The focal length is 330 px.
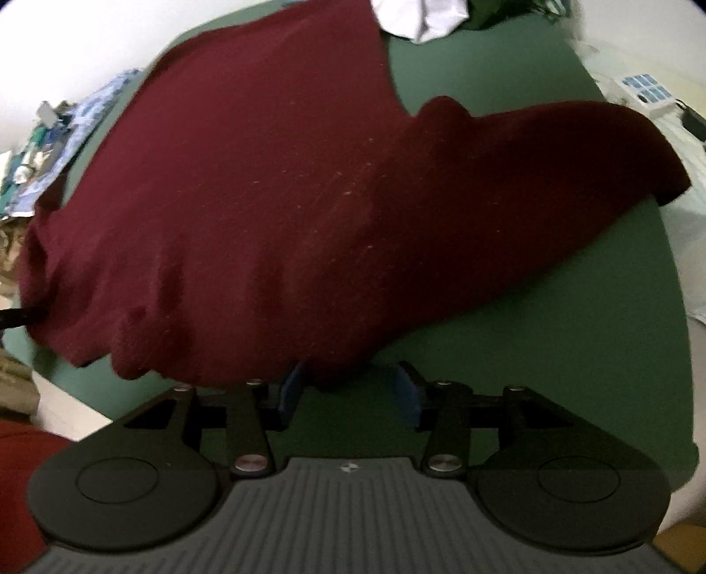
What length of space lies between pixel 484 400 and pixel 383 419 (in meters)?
0.072

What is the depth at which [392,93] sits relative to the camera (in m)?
0.241

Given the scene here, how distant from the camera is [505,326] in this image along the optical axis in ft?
0.499

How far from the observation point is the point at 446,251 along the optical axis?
161 millimetres

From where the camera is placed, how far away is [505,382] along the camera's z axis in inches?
5.58

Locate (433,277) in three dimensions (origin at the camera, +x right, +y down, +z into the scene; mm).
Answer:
(40, -6, 162)

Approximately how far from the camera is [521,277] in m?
0.158

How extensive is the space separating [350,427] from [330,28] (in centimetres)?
39.6

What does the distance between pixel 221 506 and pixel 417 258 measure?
140 millimetres

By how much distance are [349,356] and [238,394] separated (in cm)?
7.2

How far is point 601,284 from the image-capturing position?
0.482 ft

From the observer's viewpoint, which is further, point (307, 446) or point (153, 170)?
point (153, 170)

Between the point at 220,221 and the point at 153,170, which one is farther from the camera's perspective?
the point at 153,170

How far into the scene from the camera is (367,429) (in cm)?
14.8

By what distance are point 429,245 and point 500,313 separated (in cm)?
5.1

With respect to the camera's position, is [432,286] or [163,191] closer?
[432,286]

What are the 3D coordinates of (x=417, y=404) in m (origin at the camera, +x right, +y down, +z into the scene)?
(0.019, 0.035, 0.094)

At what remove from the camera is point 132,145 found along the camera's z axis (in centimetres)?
31.2

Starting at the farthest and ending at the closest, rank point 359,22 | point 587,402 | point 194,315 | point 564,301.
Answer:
point 359,22 > point 194,315 > point 564,301 > point 587,402

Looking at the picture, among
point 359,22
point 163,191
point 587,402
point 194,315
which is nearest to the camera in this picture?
point 587,402

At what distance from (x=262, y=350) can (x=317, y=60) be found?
29.3 cm

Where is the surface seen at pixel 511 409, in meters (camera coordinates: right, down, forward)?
(0.043, 0.033, 0.077)

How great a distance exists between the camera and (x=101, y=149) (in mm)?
342
